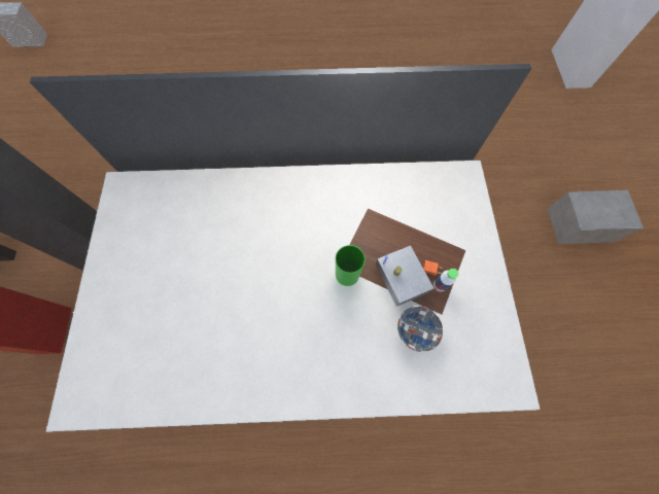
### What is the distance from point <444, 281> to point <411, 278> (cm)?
10

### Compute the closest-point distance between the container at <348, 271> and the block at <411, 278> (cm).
6

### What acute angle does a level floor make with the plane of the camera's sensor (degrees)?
22

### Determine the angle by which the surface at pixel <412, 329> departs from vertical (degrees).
90

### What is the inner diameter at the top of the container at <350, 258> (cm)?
8

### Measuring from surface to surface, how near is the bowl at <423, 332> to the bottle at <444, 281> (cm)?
9

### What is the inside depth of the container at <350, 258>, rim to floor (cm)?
15

